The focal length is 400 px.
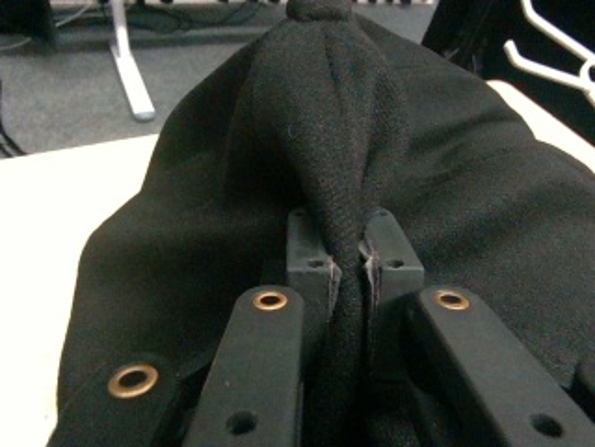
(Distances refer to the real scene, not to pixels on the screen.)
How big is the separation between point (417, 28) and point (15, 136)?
182.4 cm

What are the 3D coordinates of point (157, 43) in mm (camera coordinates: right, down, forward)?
(-541, -694, 1546)

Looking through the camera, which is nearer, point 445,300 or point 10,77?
point 445,300

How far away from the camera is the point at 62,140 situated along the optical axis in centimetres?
112.8

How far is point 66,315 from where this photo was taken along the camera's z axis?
28.5cm

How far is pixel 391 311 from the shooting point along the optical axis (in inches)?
3.19

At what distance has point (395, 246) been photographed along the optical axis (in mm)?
87

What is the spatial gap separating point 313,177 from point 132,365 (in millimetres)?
53

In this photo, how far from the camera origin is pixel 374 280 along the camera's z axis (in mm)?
82

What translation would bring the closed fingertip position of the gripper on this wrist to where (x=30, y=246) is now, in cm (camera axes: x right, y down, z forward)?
(-22.0, 1.2, 20.1)

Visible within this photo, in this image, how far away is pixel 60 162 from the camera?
0.37 m

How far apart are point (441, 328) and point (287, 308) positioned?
26 mm

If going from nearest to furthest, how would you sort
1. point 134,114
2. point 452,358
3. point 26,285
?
1. point 452,358
2. point 26,285
3. point 134,114

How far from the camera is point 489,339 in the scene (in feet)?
0.21

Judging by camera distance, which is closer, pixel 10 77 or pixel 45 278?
pixel 45 278

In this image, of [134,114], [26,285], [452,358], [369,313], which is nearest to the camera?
[452,358]

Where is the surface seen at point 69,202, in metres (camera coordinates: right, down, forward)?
(-0.198, -0.019, 0.348)

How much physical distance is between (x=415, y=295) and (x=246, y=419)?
4.0 centimetres

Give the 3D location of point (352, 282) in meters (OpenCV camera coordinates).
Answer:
(0.011, 0.012, 0.084)

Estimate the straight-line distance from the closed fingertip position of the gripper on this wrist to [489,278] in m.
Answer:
0.05

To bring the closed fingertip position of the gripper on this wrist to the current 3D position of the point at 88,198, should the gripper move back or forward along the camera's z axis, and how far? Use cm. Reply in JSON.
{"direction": "forward", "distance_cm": 24.3}

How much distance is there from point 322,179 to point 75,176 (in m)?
0.35

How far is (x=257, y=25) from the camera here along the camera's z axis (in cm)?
180.8

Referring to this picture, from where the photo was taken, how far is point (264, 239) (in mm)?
121

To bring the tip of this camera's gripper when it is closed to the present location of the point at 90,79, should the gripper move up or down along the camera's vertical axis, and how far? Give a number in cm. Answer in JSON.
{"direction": "up", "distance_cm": 48.4}

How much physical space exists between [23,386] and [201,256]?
0.685 feet
